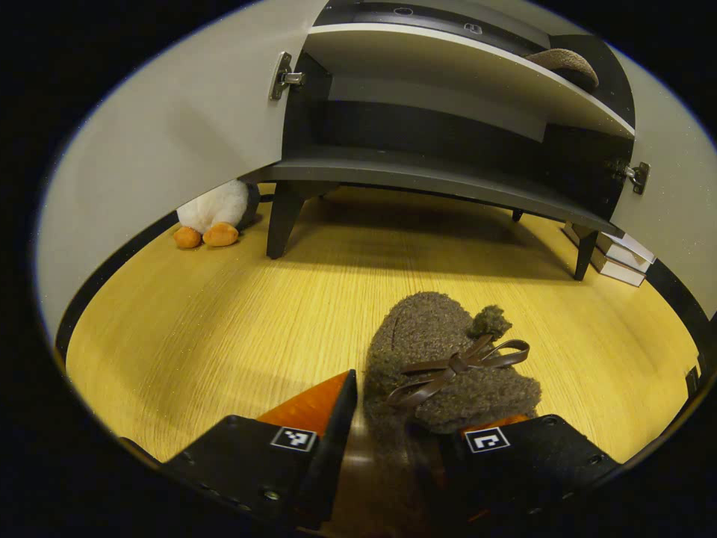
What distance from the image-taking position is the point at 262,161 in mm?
168

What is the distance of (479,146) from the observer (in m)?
0.380

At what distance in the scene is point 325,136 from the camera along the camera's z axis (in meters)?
0.400

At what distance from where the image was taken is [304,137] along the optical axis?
312mm

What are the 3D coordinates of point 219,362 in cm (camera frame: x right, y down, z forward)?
(-11.4, 8.2, 15.4)

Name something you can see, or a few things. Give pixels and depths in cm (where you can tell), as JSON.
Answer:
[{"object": "shoe cabinet", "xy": [425, 179], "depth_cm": 20.3}, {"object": "plush toy", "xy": [212, 216], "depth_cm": 27.9}, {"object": "bow", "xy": [458, 364]}, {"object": "wooden floor", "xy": [231, 321], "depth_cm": 19.1}]

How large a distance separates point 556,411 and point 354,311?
21.1cm

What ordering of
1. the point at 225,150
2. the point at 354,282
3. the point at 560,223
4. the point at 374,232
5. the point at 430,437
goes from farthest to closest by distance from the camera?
the point at 560,223 → the point at 374,232 → the point at 354,282 → the point at 225,150 → the point at 430,437

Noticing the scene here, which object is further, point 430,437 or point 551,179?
point 551,179

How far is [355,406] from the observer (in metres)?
0.123

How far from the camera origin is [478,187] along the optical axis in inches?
7.90

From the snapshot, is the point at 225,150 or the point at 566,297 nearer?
the point at 225,150

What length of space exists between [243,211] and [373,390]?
0.309m

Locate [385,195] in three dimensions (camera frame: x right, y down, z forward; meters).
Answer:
(0.055, -0.180, 0.488)

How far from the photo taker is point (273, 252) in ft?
0.887

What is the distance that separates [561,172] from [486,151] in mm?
164

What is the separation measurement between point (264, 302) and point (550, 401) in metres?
0.276

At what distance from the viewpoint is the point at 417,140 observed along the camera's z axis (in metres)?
0.394
